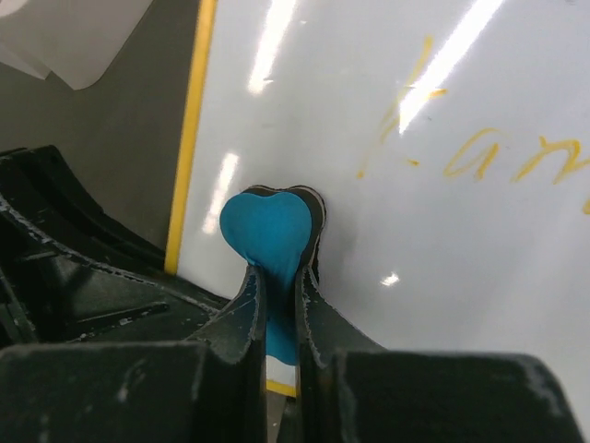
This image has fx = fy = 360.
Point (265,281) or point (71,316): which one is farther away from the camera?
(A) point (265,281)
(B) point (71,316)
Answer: (B) point (71,316)
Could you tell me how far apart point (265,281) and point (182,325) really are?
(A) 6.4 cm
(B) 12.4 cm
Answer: (A) 6.4 cm
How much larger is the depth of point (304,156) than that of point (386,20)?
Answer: 2.5 cm
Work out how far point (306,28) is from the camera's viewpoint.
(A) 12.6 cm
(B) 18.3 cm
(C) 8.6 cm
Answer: (A) 12.6 cm
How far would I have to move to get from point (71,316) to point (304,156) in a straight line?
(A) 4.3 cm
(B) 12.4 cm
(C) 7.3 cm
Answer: (B) 12.4 cm
